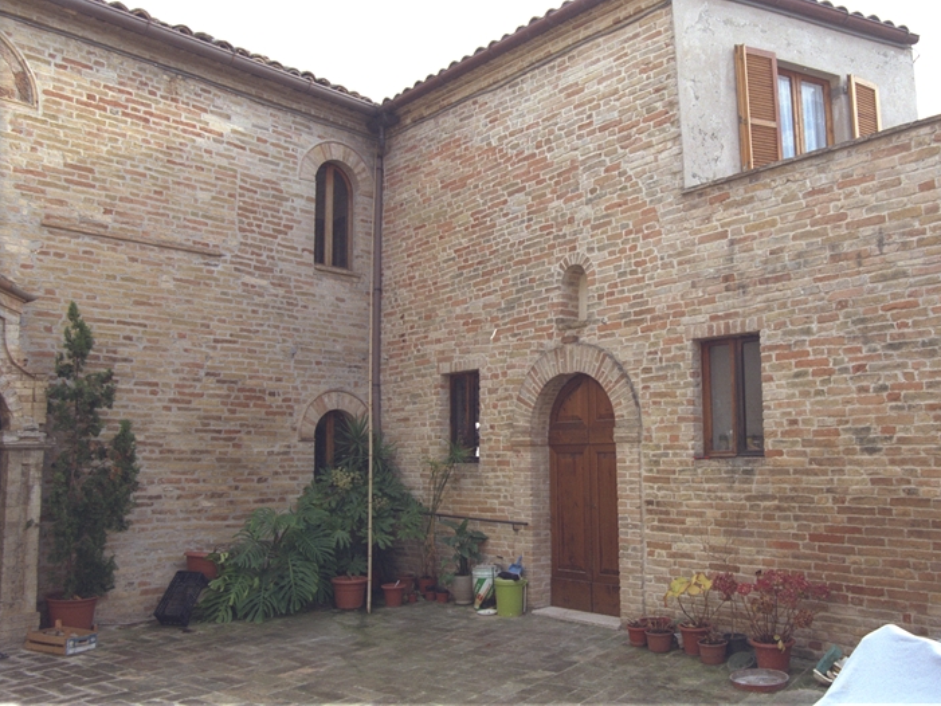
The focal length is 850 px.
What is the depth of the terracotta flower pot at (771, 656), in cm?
677.0
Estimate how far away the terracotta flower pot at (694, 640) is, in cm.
746.9
